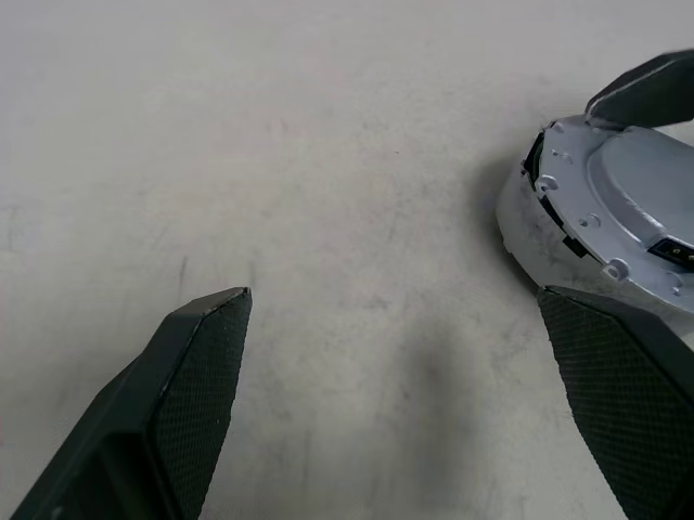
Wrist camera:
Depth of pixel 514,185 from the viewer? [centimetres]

roughly 15.2 centimetres

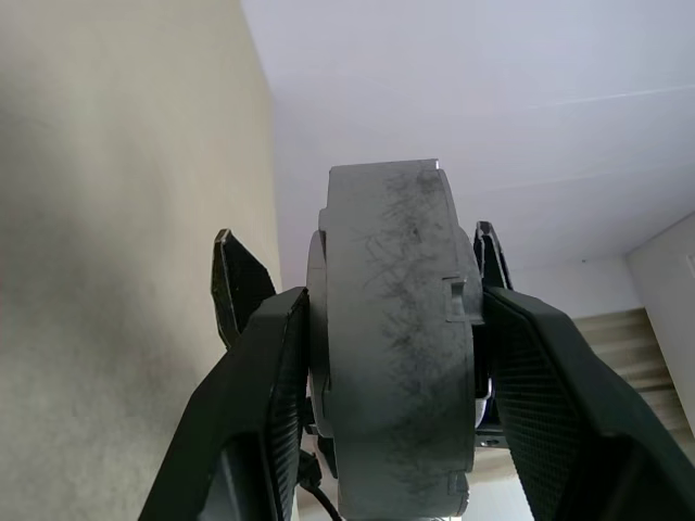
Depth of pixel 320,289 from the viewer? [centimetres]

roughly 9.6 centimetres

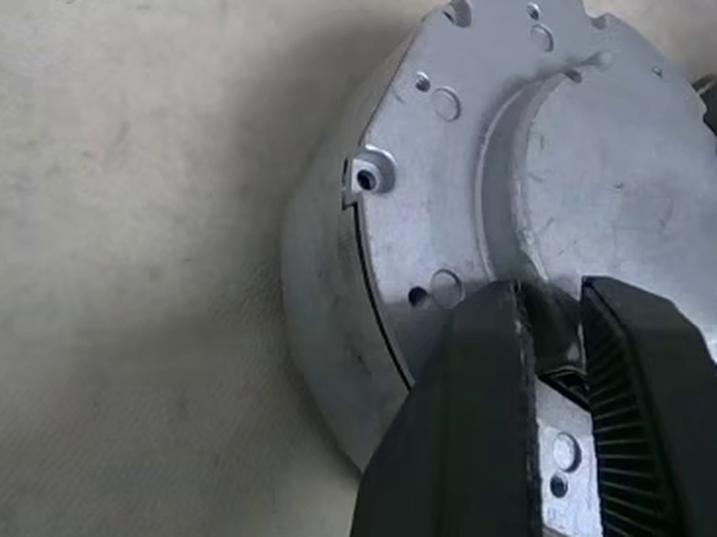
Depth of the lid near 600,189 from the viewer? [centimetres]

roughly 11.4 centimetres

